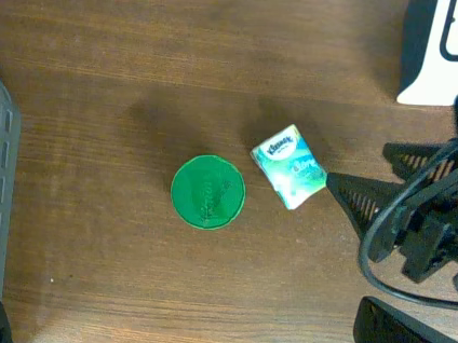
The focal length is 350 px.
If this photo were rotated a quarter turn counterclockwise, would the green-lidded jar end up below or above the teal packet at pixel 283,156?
below

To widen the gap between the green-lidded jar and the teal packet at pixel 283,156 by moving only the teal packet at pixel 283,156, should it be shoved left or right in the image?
right

